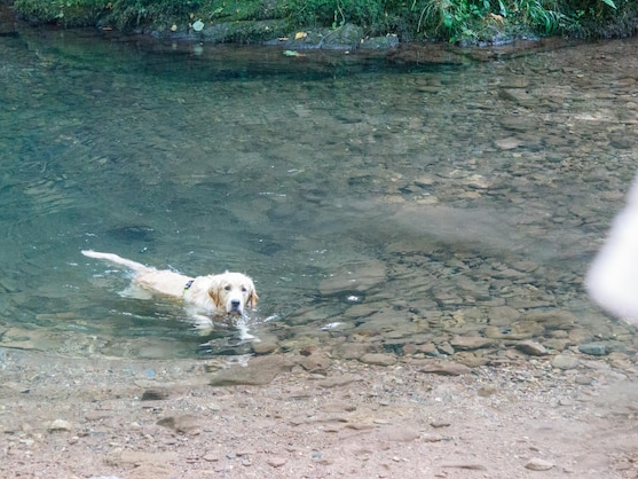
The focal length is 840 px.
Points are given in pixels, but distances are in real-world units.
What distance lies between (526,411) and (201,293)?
272 cm

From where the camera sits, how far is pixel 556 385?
5.15 m

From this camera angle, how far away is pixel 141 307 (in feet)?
21.8

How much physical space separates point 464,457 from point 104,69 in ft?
36.0

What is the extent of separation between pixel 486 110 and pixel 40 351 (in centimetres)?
719

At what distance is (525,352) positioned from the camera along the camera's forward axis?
18.4 ft

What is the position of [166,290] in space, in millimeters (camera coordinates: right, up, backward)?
(-1206, -403, -6649)

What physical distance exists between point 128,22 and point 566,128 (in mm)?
9584

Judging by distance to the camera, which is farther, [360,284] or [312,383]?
[360,284]

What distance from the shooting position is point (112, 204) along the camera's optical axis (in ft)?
27.5

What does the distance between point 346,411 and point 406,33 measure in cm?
1148

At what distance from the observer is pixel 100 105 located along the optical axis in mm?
11696

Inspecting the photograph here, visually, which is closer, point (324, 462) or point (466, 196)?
point (324, 462)

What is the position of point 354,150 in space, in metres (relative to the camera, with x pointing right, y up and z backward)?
(0.42, 1.04, -9.82)

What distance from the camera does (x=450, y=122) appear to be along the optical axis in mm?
10715

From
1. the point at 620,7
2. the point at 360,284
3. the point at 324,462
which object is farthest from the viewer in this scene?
the point at 620,7

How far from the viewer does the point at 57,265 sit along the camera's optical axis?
7184 mm

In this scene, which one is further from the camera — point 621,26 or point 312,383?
point 621,26

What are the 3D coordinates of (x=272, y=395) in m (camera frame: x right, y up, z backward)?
(-0.29, -0.97, -5.20)

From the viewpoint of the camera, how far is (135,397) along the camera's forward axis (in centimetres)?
518

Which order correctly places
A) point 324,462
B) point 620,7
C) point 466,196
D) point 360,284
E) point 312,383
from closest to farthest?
1. point 324,462
2. point 312,383
3. point 360,284
4. point 466,196
5. point 620,7

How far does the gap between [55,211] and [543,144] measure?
551 cm

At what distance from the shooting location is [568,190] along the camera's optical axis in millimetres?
8483
